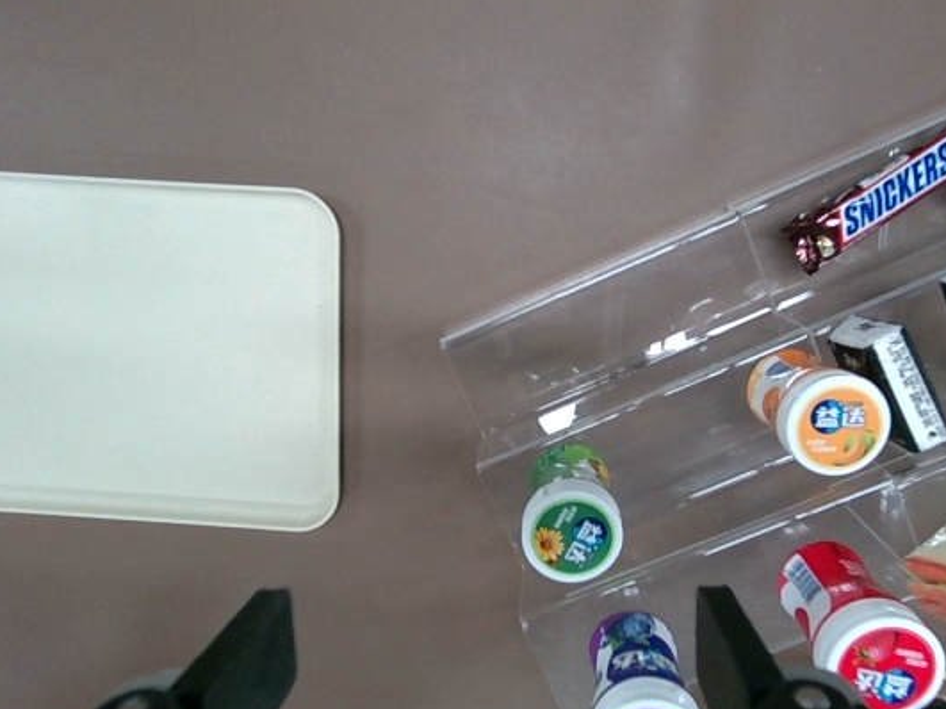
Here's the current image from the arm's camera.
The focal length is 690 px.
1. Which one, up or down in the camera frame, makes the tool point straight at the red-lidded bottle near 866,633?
down
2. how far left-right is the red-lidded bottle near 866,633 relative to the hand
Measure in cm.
15.6 centimetres right
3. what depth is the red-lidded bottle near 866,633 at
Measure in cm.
roughly 31.0 centimetres
